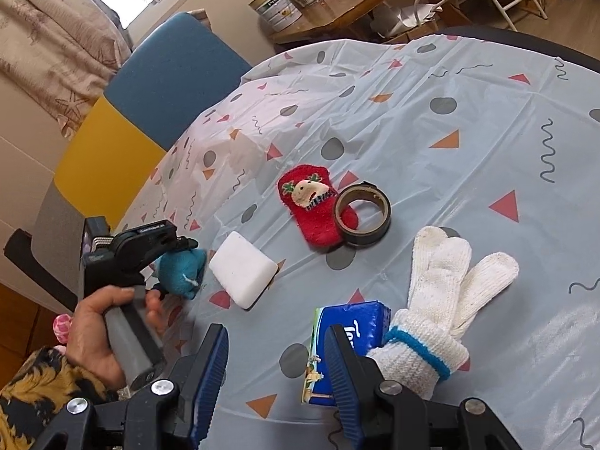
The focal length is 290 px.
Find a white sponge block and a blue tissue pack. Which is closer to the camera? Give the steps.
White sponge block: pixel (238, 265), depth: about 32.0 cm
Blue tissue pack: pixel (365, 321), depth: about 18.1 cm
Depths: 18.1 < 32.0
Answer: blue tissue pack
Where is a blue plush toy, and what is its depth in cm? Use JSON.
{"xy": [180, 271], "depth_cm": 36.7}
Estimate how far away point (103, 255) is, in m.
0.25
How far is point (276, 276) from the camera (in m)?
0.30
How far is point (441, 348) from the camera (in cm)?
12.3
